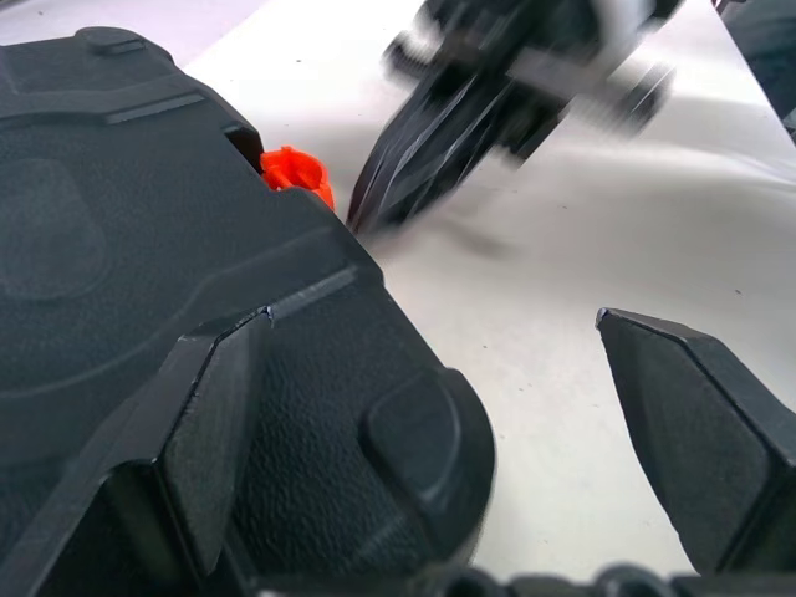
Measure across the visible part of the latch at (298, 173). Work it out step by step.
Physical size ≈ 2.6 cm
Opposite edges: (260, 159), (331, 185)
Size in pixels = √((331 − 260)² + (185 − 159)²) = 76 px
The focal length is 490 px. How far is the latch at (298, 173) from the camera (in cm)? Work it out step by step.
Distance = focal length × physical size ÷ size in pixels = 490 × 2.6 ÷ 76 = 16.8 cm
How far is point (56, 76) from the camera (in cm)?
19.2
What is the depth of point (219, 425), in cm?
7.5
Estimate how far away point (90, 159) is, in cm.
15.8
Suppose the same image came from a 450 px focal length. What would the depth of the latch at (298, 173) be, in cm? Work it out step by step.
Distance = focal length × physical size ÷ size in pixels = 450 × 2.6 ÷ 76 = 15.4 cm
